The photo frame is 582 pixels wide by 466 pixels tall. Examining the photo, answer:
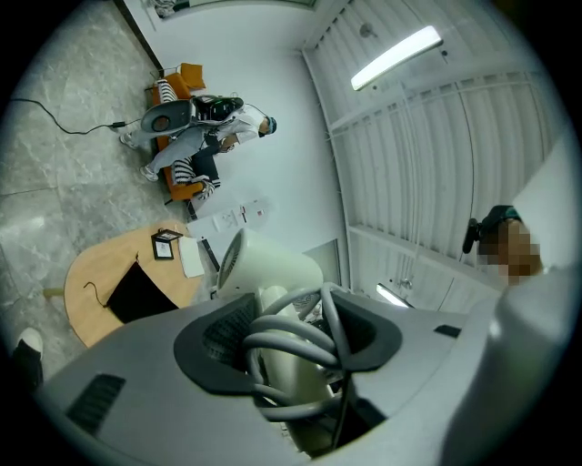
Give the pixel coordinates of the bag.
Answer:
(136, 292)

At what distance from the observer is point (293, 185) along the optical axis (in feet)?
7.382

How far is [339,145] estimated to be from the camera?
2129 millimetres

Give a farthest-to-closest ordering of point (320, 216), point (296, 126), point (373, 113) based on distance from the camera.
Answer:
point (320, 216) > point (296, 126) > point (373, 113)

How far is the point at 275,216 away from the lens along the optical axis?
229.9cm

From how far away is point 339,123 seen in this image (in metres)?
1.788

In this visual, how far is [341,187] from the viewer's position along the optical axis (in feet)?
7.814

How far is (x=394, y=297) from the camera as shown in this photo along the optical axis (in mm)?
1662

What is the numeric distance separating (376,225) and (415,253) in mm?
874

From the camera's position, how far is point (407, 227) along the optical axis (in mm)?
1542

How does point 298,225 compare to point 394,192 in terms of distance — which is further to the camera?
point 298,225

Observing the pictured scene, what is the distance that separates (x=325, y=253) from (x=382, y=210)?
1.480 m

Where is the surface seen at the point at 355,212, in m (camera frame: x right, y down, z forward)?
(1.312, -0.317, 2.552)

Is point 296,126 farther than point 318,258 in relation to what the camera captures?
No

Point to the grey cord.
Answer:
[292,342]

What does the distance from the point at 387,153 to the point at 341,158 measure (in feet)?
2.858

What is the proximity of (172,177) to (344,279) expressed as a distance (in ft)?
12.676

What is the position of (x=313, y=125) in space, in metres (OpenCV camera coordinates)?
(0.426, -1.816, 2.052)

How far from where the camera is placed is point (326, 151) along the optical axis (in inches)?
88.76
